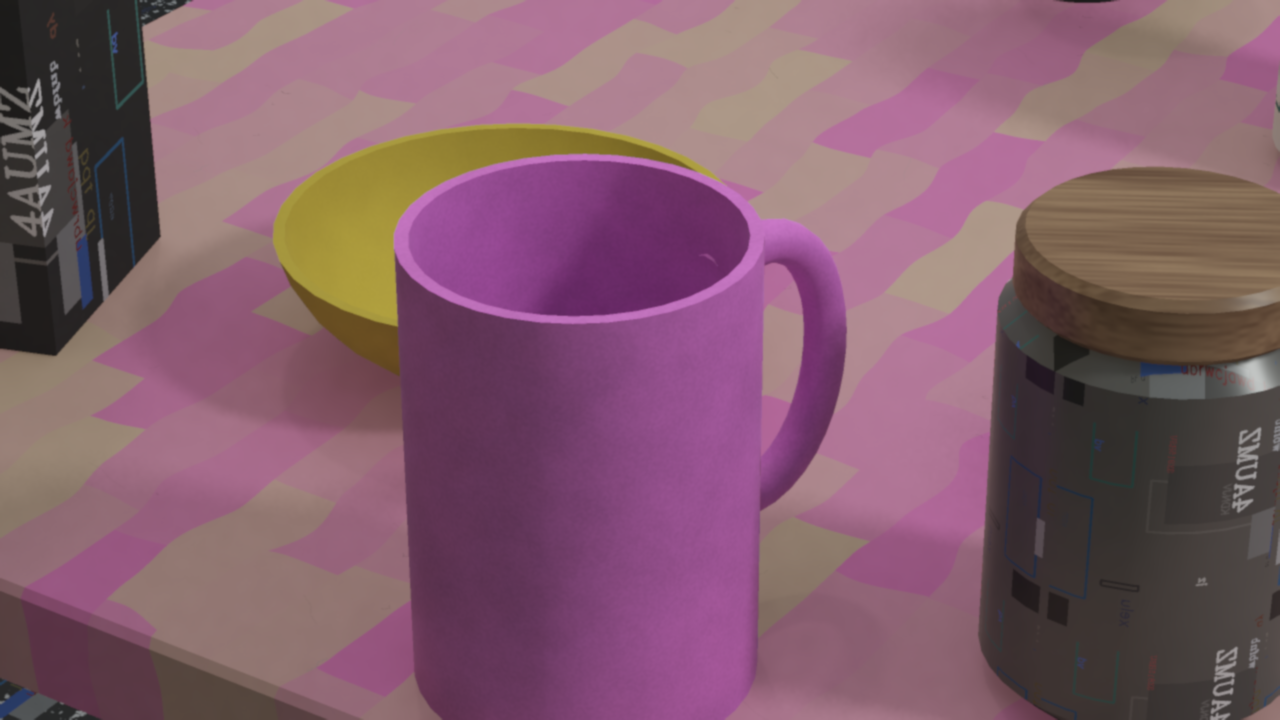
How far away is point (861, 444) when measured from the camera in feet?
2.592

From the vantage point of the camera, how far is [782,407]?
806 mm

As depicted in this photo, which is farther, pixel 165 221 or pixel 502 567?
pixel 165 221

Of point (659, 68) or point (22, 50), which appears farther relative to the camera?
point (659, 68)

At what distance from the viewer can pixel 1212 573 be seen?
25.75 inches

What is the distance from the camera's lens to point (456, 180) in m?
0.679

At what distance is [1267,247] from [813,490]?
161 mm

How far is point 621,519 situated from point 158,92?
0.379 meters

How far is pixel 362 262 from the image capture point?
0.848 meters

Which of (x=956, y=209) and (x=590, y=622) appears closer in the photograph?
(x=590, y=622)

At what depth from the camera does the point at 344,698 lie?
2.283 feet

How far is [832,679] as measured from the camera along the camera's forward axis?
70.1 cm

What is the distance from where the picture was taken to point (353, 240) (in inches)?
33.43

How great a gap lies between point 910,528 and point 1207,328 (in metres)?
0.144

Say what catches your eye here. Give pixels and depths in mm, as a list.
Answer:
- jar (1137, 451): 640 mm

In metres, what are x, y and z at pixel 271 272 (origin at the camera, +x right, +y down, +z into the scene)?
(-0.102, -0.024, 0.872)

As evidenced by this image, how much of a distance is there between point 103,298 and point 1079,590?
1.028ft

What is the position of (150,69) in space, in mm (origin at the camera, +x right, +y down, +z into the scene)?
(-154, -91, 992)
